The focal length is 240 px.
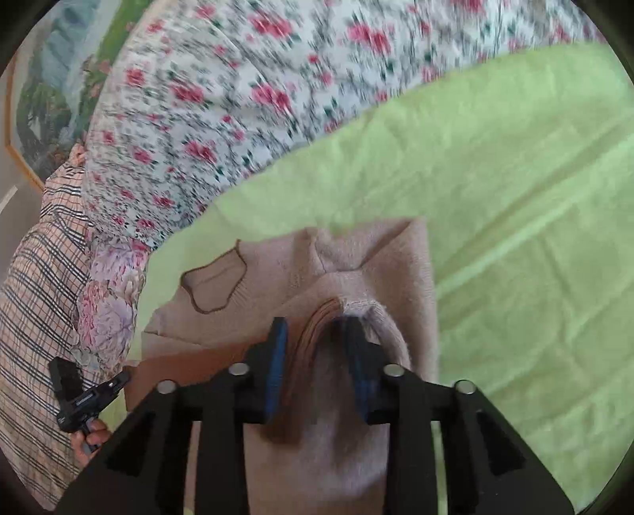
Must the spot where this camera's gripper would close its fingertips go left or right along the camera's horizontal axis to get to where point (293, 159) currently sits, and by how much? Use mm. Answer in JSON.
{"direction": "left", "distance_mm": 29}

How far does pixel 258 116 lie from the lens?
278 mm

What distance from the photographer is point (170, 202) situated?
409 millimetres

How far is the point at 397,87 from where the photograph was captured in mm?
220

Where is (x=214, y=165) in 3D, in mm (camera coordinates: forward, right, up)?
(344, -159, 153)

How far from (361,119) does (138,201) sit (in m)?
0.46

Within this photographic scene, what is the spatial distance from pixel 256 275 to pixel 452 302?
7.80 inches

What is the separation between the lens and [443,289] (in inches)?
5.77

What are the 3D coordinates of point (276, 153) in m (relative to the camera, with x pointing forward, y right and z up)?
(0.318, -0.054, 0.153)

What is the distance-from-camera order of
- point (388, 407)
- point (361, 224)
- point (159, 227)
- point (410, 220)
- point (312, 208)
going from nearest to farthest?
point (388, 407), point (410, 220), point (361, 224), point (312, 208), point (159, 227)

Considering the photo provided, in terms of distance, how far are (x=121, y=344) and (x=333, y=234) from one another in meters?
0.67

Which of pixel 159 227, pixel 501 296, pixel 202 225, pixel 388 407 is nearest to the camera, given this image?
pixel 388 407

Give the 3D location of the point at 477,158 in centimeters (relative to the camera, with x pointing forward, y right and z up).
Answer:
(15.7, 13.6, 8.7)

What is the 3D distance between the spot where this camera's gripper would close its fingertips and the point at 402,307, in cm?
5.6

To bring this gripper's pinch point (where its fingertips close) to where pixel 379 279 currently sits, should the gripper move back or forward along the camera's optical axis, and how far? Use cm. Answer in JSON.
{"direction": "forward", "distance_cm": 3.7}

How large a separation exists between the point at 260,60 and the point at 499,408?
390mm

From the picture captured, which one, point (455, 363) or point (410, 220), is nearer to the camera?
point (455, 363)

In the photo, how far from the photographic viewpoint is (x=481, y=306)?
123 mm

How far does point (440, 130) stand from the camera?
18.6 centimetres

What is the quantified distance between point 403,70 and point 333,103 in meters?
0.10

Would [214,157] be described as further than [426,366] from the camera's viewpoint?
Yes

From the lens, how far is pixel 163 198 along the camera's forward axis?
394 mm

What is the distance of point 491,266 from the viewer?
0.13 meters

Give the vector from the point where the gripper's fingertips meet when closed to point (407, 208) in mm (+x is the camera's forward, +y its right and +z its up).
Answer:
(59, 75, 81)

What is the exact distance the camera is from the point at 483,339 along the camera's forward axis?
11.3 centimetres

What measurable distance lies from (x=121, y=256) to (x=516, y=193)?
834 millimetres
